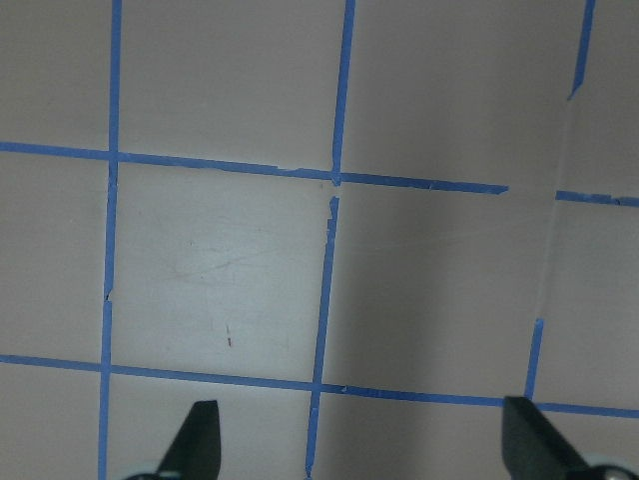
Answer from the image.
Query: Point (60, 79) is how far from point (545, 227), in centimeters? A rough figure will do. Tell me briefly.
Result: Just about 54cm.
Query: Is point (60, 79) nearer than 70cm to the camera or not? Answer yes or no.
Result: Yes
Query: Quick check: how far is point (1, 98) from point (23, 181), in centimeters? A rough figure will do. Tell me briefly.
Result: Around 9cm, point to point.
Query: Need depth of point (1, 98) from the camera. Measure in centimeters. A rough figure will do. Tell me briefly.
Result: Roughly 49cm from the viewpoint.
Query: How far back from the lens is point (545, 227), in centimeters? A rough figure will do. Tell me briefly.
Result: 50cm or so.
